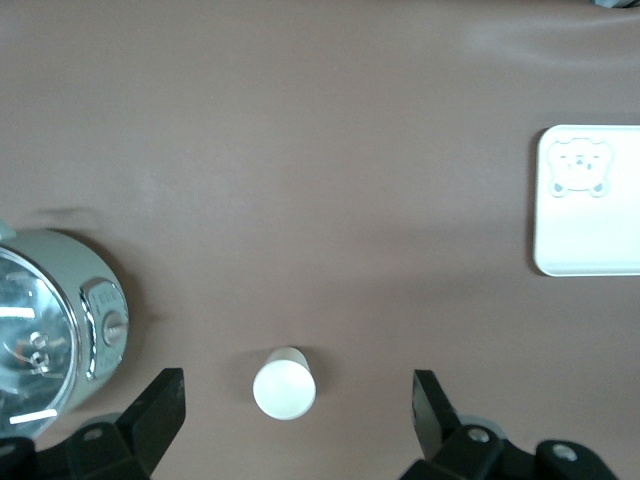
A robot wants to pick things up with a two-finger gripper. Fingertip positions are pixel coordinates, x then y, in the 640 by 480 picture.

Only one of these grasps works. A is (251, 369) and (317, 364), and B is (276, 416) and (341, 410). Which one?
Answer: A

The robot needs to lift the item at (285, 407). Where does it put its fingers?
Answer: [[251, 377], [319, 383]]

